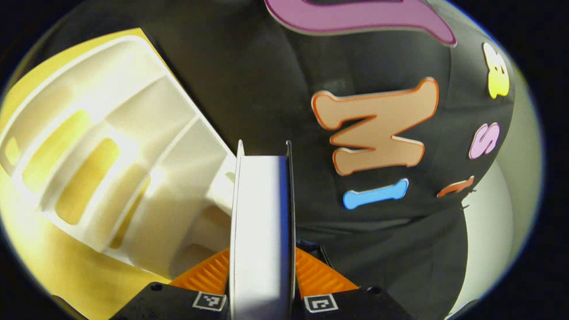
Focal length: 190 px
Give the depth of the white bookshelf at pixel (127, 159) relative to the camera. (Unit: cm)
26.5 cm
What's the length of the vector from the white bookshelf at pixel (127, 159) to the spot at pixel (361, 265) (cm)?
144.5 cm
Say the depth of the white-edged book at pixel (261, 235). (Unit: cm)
10.2 cm
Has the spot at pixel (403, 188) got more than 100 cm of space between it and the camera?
no
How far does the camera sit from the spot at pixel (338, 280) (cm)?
8.1 cm
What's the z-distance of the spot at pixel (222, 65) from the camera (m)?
0.370 m
